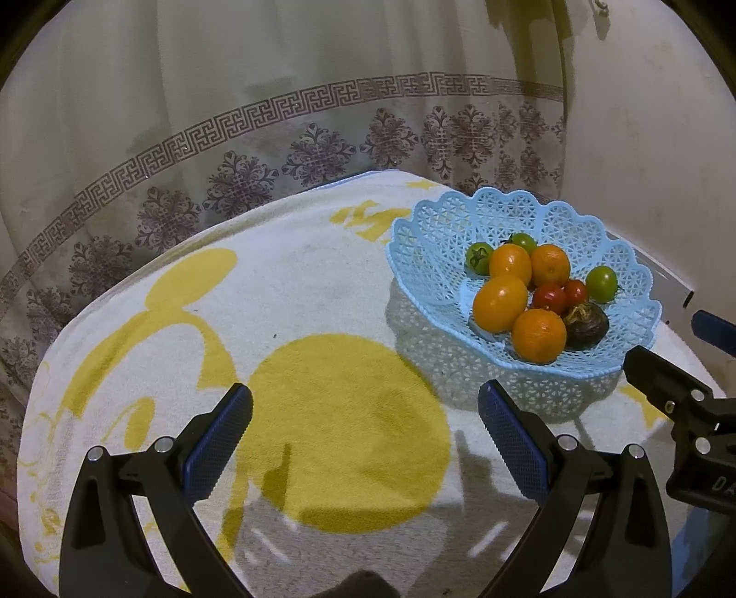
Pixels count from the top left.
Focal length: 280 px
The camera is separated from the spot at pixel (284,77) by 35.5 centimetres.
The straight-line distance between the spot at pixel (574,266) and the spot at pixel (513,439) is 21.4 centimetres.
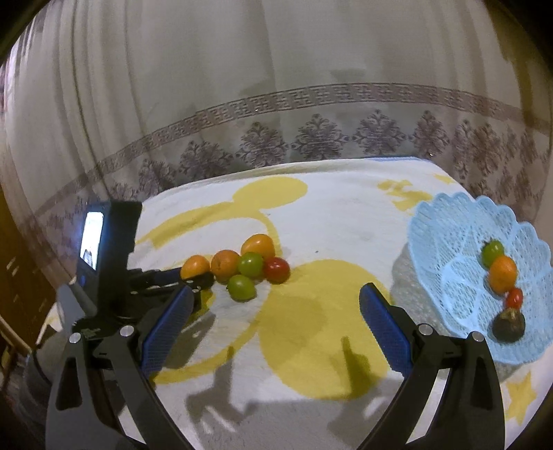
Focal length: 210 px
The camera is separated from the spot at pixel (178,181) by 60.8 centimetres.
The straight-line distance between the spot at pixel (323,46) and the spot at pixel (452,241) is 46.5 centimetres.
